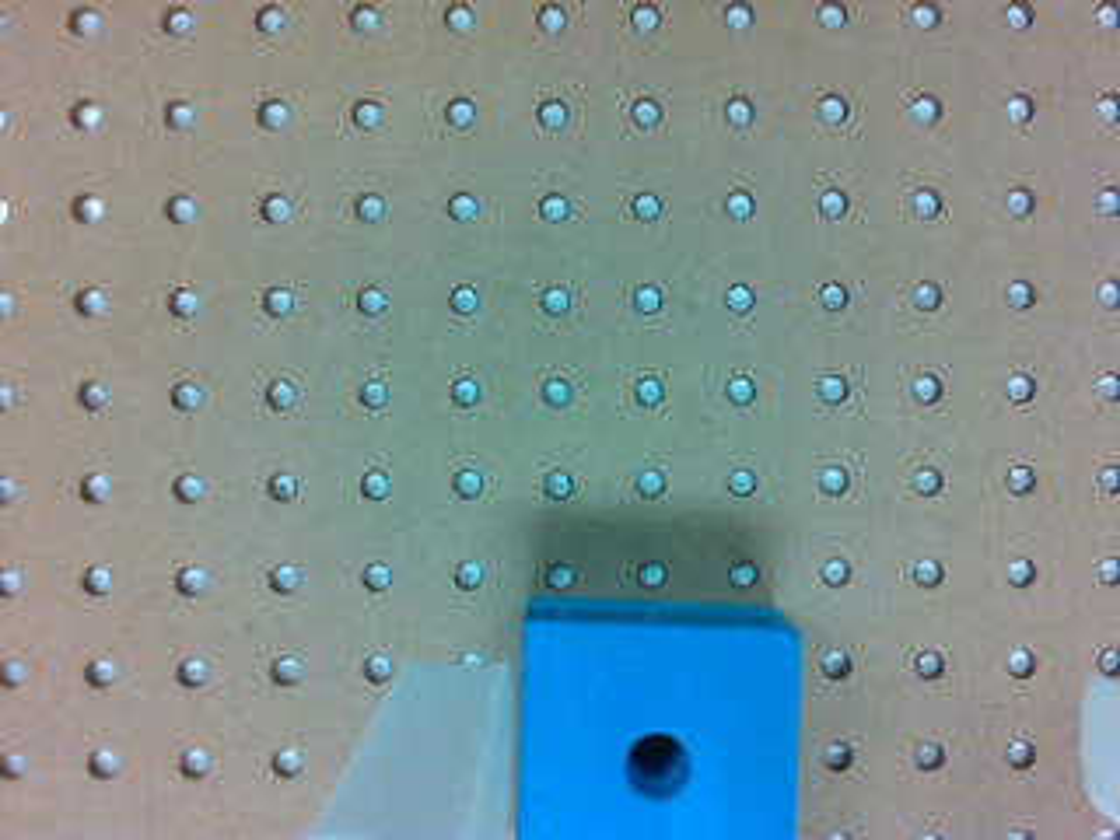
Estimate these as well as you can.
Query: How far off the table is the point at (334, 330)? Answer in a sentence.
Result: The point at (334, 330) is 0 mm above the table.
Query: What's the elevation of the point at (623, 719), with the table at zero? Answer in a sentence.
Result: Measured up from the table, the point at (623, 719) is at 31 mm.
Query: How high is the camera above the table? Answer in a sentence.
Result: The camera is 294 mm above the table.
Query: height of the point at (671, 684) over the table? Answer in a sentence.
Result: Measured up from the table, the point at (671, 684) is at 31 mm.
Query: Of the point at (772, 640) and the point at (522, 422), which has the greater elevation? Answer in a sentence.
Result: The one that's higher is the point at (772, 640).
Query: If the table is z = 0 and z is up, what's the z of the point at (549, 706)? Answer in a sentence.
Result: The point at (549, 706) is 31 mm above the table.
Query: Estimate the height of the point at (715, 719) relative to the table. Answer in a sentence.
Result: Measured up from the table, the point at (715, 719) is at 31 mm.
